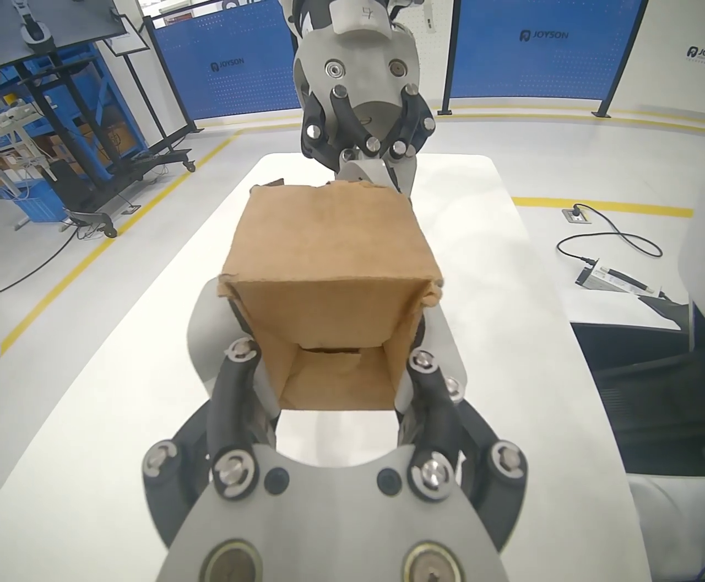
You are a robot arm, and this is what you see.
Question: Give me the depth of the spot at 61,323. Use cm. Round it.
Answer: 124

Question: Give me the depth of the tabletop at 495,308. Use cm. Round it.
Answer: 34

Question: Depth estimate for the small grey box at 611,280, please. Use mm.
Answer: 966

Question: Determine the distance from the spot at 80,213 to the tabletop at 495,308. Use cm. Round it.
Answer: 246

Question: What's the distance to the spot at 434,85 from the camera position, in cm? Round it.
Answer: 243

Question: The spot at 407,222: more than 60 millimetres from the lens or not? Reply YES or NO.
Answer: YES

